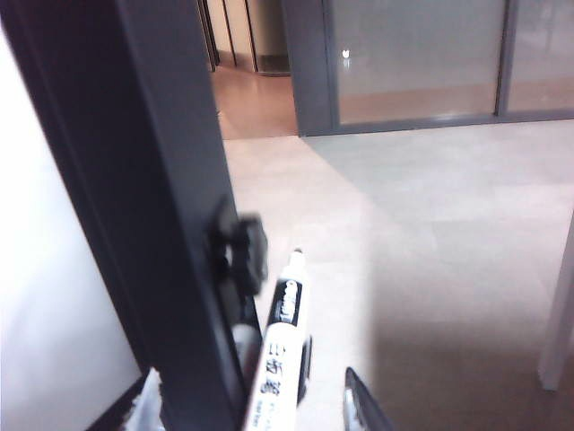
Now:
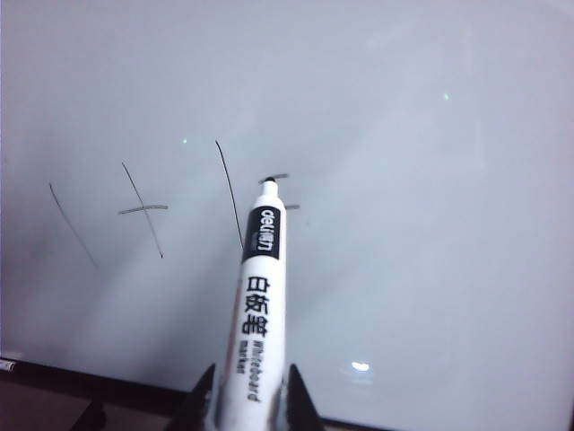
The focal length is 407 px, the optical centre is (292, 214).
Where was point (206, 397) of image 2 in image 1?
on the gripper
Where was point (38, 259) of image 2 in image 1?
out of view
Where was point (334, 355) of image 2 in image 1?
out of view
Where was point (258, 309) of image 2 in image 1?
moved
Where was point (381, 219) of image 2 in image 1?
out of view
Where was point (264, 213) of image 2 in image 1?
moved
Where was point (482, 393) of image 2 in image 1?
out of view
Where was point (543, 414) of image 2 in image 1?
out of view
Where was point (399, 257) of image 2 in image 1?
out of view
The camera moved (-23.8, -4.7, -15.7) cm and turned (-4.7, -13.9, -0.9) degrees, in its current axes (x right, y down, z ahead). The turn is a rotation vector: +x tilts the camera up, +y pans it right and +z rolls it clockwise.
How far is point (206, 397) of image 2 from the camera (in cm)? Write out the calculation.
In image 1: it moves with the camera, so can't triangulate
Depth by eye ≈ 8.4 cm
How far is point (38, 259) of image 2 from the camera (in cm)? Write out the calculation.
In image 1: out of view, so can't triangulate
Depth by eye ≈ 48.7 cm
